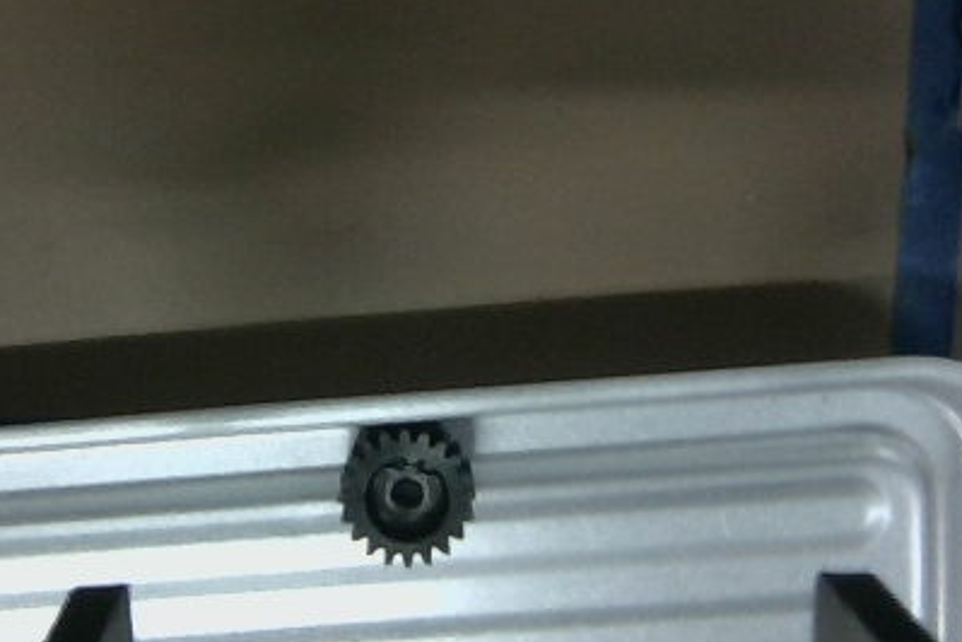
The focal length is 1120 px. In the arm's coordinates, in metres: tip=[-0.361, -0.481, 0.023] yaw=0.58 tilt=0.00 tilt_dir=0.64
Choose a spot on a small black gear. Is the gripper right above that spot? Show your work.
Small black gear: pixel (408, 486)
Going straight down, the gripper lands at: (458, 559)
Gap right in the image: about -0.007 m
Gap up in the image: about 0.009 m
Image right, in the arm's axes = (cos(yaw), sin(yaw)) = (cos(0.58), sin(0.58)) = (0.836, 0.548)
Image up, in the arm's axes = (-sin(yaw), cos(yaw)) = (-0.548, 0.836)
Move = gap right * image right + gap up * image up = -0.007 * (0.836, 0.548) + 0.009 * (-0.548, 0.836) = (-0.011, 0.004) m
Target = tip + move = (-0.361, -0.481) + (-0.011, 0.004) = (-0.372, -0.477) m
Length of the move = sqrt((-0.011)^2 + 0.004^2) = 0.012 m
Lined up (within 0.02 m)? 0.012 < 0.02, so yes
